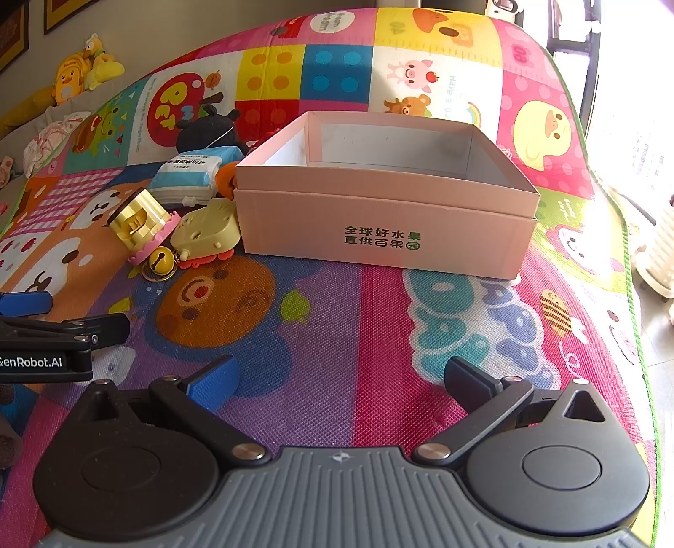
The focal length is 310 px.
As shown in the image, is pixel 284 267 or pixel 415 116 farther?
pixel 415 116

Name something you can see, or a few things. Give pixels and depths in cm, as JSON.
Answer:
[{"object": "mat", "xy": [337, 329], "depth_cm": 17.3}, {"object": "pink box", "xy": [386, 228], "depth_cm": 19.1}]

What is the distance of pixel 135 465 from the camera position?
0.044m

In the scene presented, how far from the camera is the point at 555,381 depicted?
13.6cm

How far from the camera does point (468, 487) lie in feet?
0.148

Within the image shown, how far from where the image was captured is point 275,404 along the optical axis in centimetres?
13.8

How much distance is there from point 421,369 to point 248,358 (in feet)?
0.293

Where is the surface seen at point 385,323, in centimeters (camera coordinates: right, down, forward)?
(2.5, 2.2, 17.6)

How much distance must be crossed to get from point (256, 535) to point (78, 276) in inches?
11.19

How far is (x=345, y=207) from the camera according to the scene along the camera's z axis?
18.8cm

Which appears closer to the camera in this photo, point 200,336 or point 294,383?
point 294,383

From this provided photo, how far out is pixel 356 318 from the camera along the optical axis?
0.588 ft

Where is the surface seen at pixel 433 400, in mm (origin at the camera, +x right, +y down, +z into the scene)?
(44, 55, 137)

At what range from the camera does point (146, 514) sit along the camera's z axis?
1.30 inches

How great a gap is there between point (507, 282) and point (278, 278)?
15.8cm

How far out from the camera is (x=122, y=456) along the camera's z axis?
4.5cm

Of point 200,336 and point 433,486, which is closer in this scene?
point 433,486

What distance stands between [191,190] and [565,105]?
55.6 cm
